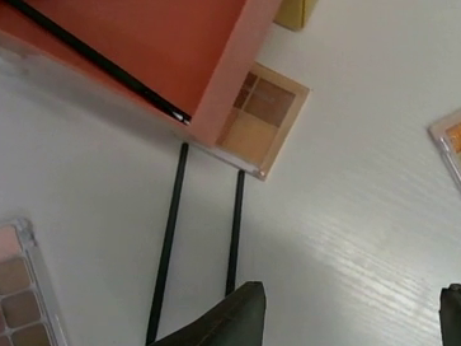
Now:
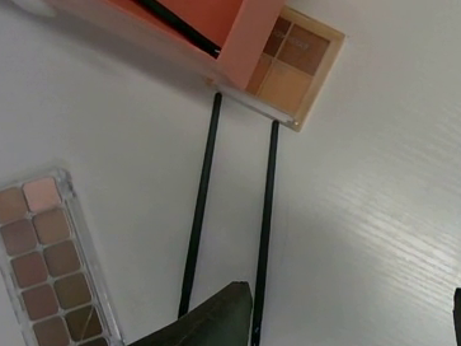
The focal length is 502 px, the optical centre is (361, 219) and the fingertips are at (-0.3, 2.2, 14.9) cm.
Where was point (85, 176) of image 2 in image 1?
[47, 225]
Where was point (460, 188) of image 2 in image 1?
[420, 235]
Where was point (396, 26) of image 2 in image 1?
[358, 80]
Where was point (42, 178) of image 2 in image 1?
[2, 227]
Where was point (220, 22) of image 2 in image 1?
[189, 90]
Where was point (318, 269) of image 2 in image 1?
[283, 314]
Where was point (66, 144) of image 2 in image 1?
[29, 193]
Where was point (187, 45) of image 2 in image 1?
[155, 110]
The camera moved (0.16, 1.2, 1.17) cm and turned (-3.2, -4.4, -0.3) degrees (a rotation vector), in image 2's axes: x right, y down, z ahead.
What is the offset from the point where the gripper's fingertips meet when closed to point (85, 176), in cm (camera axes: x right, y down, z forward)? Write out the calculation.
Match in image 1: (47, 225)
Lens distortion: small
Corrected for the turn = (47, 225) rotated by (3.2, 4.4, 0.3) degrees = (98, 196)
Shift in y = 196 - 176 = 20 px
Pixels from centre = 196 - 219 = -23 px
Depth = (focal length · move down - pixels from centre · move ahead) / shift = (502 · 1.2 - (-23) · 1.17) / 20 = (602.4 - (-26.91)) / 20 = 629.31 / 20 = 31.5 cm
Right of the camera ≈ -17.5 cm
Down from the camera ≈ -2.8 cm
Offset = (right, down, depth) - fingertips = (-17.5, -2.8, 31.5) - (-0.3, 2.2, 14.9) = (-17.2, -5.0, 16.6) cm
Between the fingers? no
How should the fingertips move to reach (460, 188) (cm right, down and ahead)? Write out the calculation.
Match in image 1: (420, 235)
Lens distortion: small
Corrected for the turn = (420, 235) rotated by (3.2, 4.4, 0.3) degrees = (459, 207)
Shift in y = 207 - 188 = 19 px
Pixels from centre = 207 - 219 = -12 px
Depth = (focal length · move down - pixels from centre · move ahead) / shift = (502 · 1.2 - (-12) · 1.17) / 19 = (602.4 - (-14.04)) / 19 = 616.44 / 19 = 32.4 cm
Right of the camera = (x - centre x) · depth / focal length = (460 - 361) · 32.4 / 502 = 6.4 cm
Down from the camera = (y - centre y) · depth / focal length = (188 - 219) · 32.4 / 502 = -2.0 cm
Offset = (right, down, depth) - fingertips = (6.4, -2.0, 32.4) - (-0.3, 2.2, 14.9) = (6.7, -4.2, 17.5) cm
Between the fingers? no
